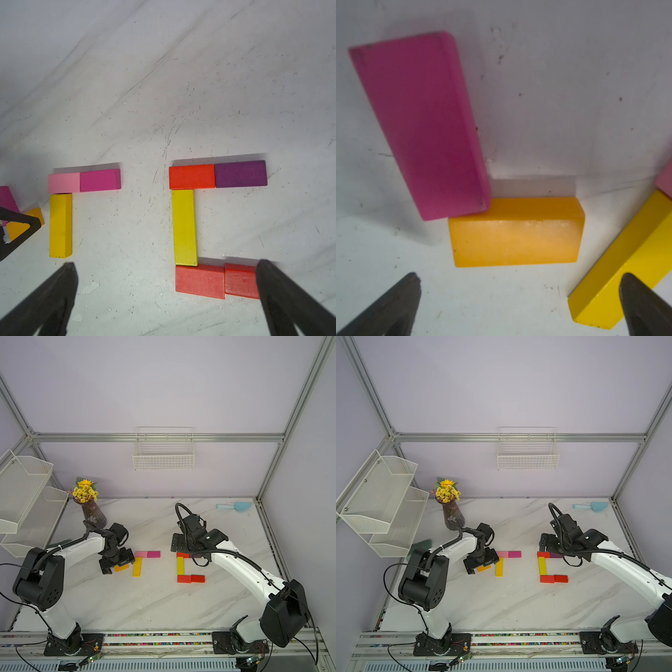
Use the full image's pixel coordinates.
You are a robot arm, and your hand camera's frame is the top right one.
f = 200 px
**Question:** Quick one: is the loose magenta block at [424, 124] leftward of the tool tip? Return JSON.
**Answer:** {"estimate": true}

